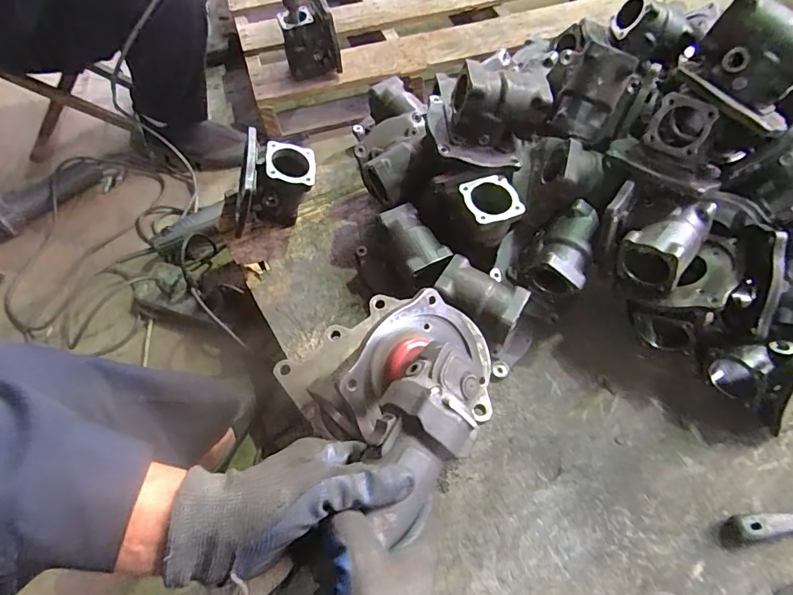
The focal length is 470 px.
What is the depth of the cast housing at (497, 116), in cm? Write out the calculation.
Endpoints: (427, 107), (552, 107)
Actual size ≈ 18.8 cm
Size in the image = 552 − 427 = 125 px
Distance from the camera = focal length × actual size ÷ size in the image = 470 × 18.8 ÷ 125 = 70.7 cm
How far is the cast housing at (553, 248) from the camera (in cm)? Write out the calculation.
Endpoints: (579, 199), (554, 296)
Actual size ≈ 15.0 cm
Size in the image = √((579 − 554)² + (296 − 199)²) = 100 px
Distance from the camera = focal length × actual size ÷ size in the image = 470 × 15.0 ÷ 100 = 70.5 cm
